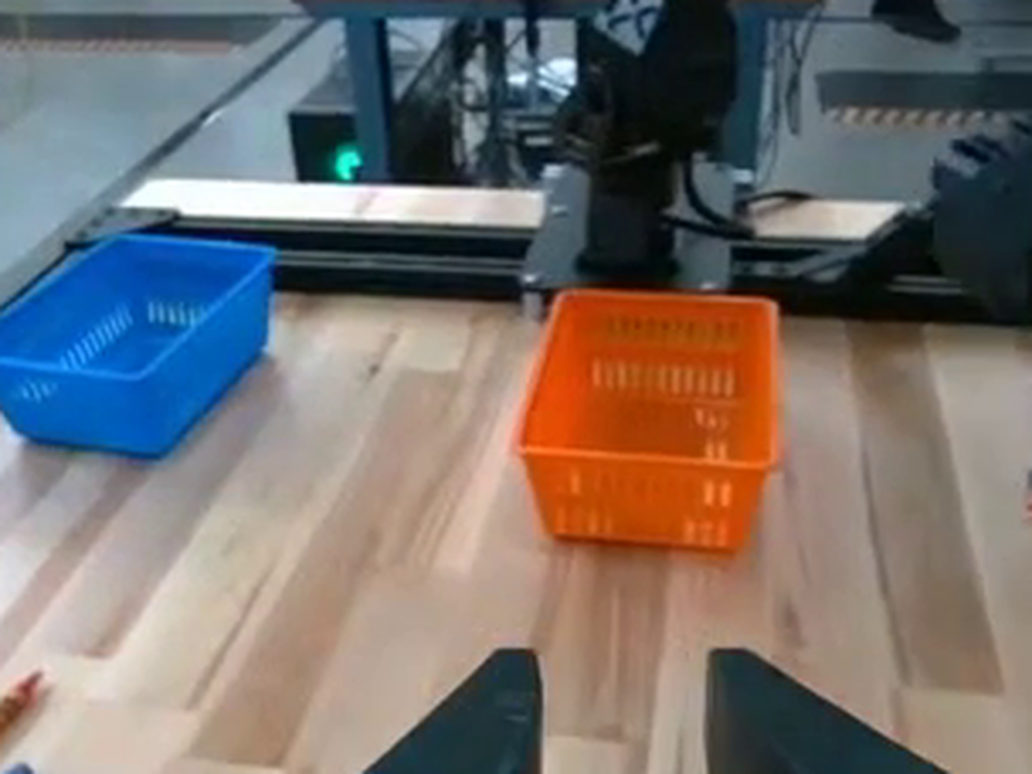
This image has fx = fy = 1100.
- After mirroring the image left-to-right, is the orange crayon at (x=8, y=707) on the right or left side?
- right
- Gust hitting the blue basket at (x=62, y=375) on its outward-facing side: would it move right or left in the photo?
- right
